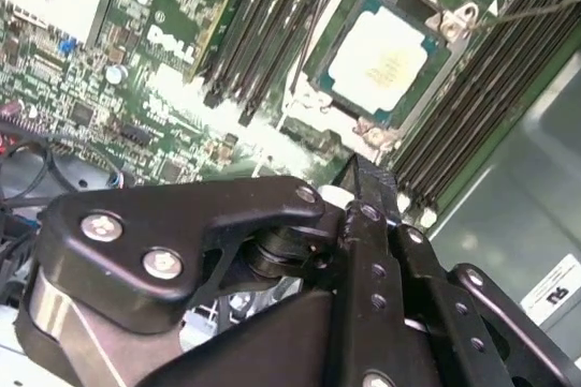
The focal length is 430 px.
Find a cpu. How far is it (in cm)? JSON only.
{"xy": [380, 58], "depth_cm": 23.0}
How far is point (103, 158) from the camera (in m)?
0.262
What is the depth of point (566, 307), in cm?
16.6
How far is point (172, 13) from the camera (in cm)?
22.5
